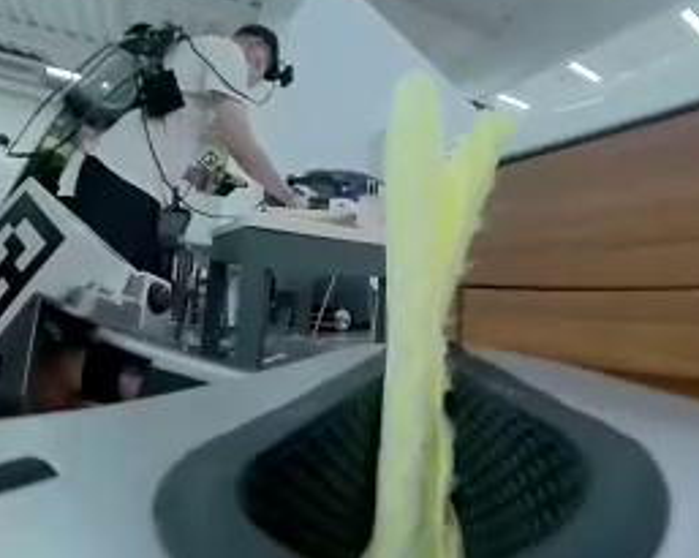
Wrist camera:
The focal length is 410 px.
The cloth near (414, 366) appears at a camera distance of 9.5 centimeters.
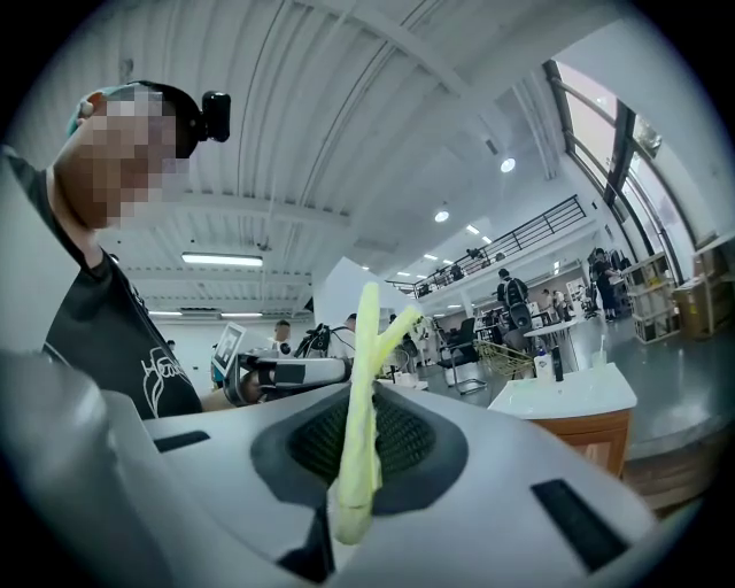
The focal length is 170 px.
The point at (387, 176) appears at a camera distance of 154.9 centimeters.
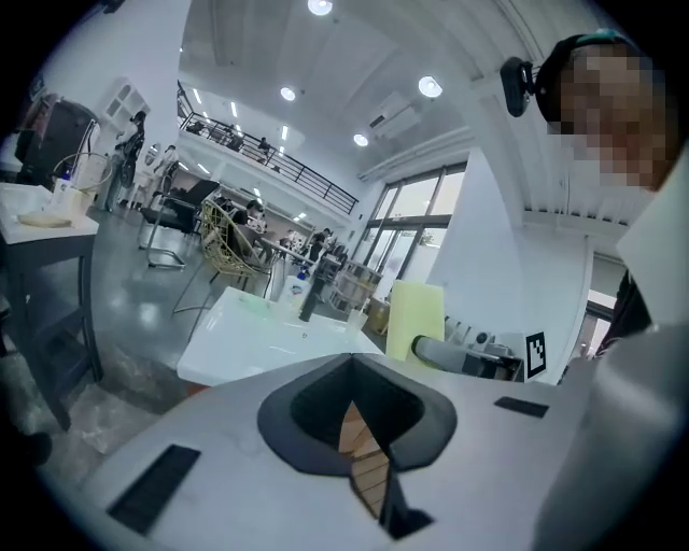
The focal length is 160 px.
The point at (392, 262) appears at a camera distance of 416.4 centimeters.
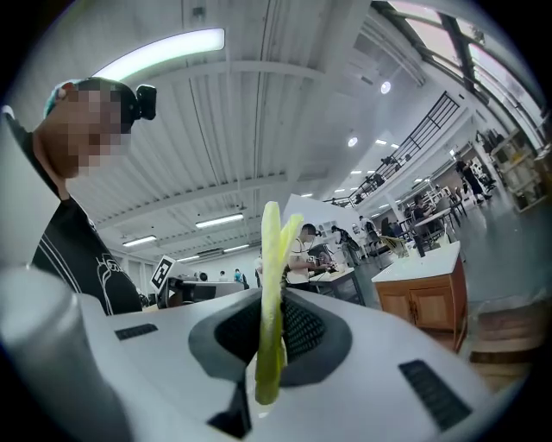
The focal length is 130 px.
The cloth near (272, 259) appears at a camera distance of 9.6 centimeters.
